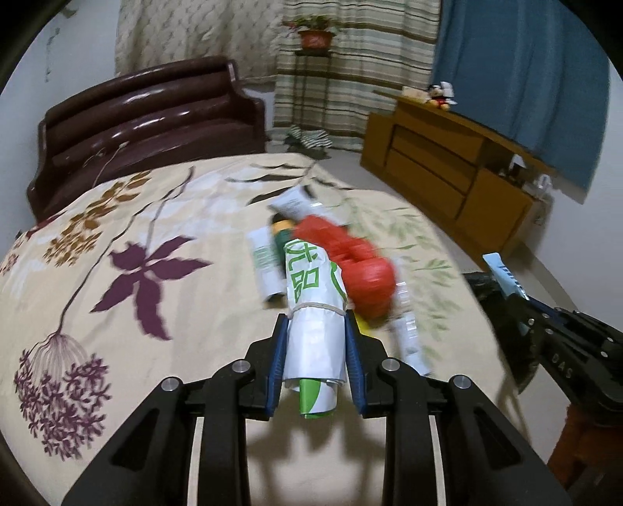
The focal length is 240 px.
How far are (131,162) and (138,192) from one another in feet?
3.941

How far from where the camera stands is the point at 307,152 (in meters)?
1.954

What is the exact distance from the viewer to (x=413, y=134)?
49.99 inches

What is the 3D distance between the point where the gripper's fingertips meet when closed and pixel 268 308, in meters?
0.062

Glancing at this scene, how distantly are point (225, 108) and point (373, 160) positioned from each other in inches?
52.48

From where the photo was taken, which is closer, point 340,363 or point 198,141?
point 340,363

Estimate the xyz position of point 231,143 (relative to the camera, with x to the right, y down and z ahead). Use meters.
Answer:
(-0.605, -0.859, 1.517)

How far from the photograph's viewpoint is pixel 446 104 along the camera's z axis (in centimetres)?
106.7

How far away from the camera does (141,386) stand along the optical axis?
0.388 feet

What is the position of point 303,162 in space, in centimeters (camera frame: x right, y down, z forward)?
(-2.2, -19.3, 43.9)

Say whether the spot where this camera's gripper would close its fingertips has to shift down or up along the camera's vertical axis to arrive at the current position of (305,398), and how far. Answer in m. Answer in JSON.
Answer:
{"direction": "down", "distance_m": 0.019}

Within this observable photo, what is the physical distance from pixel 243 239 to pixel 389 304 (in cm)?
15.3

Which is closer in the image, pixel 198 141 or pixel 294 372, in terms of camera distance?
pixel 294 372

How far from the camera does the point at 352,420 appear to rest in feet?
0.410

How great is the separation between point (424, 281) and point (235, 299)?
17.1 cm

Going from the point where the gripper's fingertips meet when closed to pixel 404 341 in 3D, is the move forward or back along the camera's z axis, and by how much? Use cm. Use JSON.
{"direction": "forward", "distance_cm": 2.4}

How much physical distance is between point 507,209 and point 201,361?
129.1 cm

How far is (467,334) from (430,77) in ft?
6.802

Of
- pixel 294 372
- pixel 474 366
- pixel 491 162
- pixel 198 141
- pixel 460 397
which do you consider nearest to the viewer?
pixel 460 397

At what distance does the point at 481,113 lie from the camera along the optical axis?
3.714 feet

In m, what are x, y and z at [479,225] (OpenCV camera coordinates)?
(0.887, -0.197, 1.055)

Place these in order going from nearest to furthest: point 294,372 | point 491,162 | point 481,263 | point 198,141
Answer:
1. point 294,372
2. point 491,162
3. point 481,263
4. point 198,141

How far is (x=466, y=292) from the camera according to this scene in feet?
0.673

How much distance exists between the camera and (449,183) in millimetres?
1170

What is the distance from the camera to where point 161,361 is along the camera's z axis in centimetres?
13.6

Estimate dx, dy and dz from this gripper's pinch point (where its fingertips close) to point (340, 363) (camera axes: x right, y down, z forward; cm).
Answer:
(1.1, 0.8, -3.7)

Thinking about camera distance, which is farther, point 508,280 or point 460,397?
point 508,280
